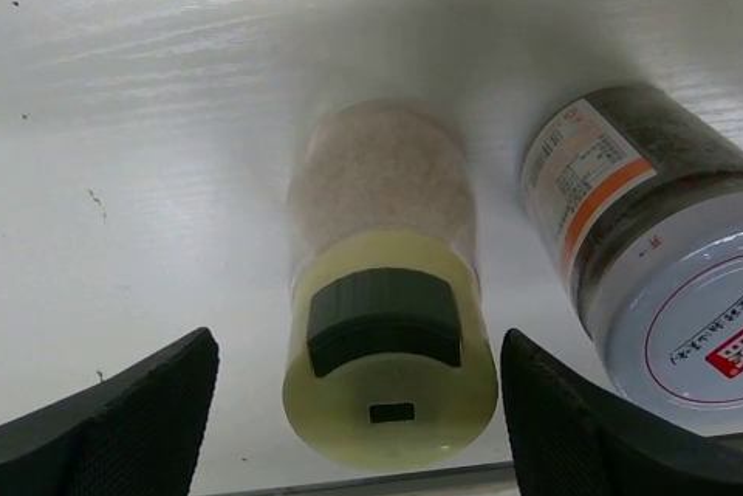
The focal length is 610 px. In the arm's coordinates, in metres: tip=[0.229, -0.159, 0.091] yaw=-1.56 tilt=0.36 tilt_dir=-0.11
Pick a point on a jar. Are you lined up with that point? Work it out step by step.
Jar: at (722, 292)
Going straight down, the gripper lands at: (354, 335)
Error right in the image ≈ 0.080 m
Error up in the image ≈ 0.019 m
Image right, in the arm's axes = (cos(yaw), sin(yaw)) = (cos(-1.56), sin(-1.56)) = (0.011, -1.000)
Image up, in the arm's axes = (-sin(yaw), cos(yaw)) = (1.000, 0.011)
Move = error right × image right + error up × image up = 0.080 × (0.011, -1.000) + 0.019 × (1.000, 0.011) = (0.020, -0.080) m
Target = tip + move = (0.229, -0.159) + (0.020, -0.080) = (0.249, -0.239) m
Distance to move = √(0.020² + (-0.080)²) = 0.082 m
Lined up (within 0.02 m)? 0.082 ≥ 0.02, so no
